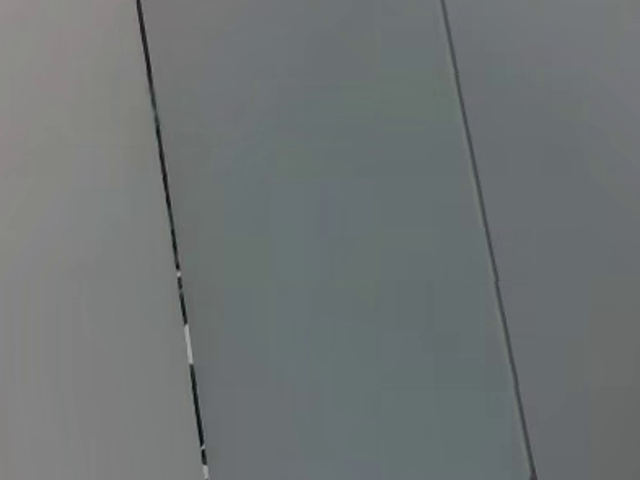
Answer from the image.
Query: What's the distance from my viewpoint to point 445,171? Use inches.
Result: ~24.8 in
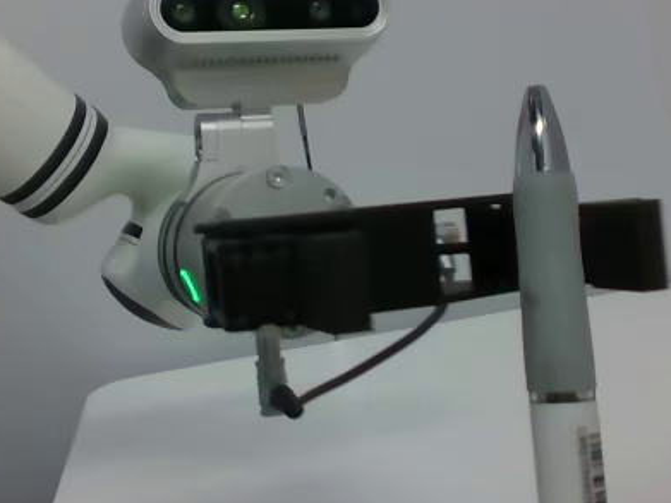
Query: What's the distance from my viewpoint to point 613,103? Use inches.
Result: ~32.6 in
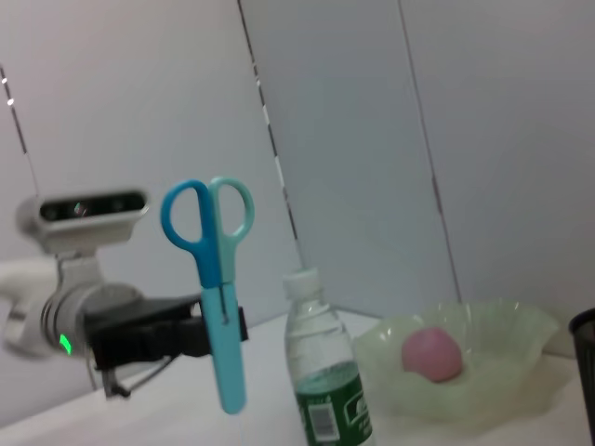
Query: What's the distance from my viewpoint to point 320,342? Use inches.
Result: ~18.5 in
